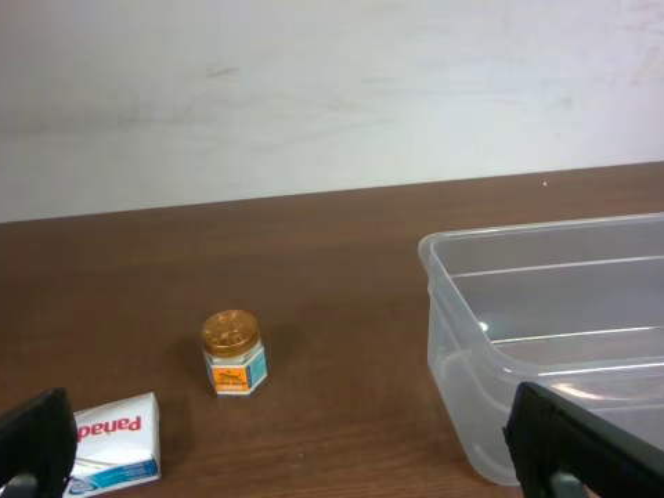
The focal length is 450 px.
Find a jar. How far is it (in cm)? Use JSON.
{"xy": [231, 334], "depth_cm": 29.7}
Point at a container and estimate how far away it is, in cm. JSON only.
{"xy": [585, 306], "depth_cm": 32.7}
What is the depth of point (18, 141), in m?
0.57
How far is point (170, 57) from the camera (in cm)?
53.5
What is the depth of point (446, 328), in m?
0.24
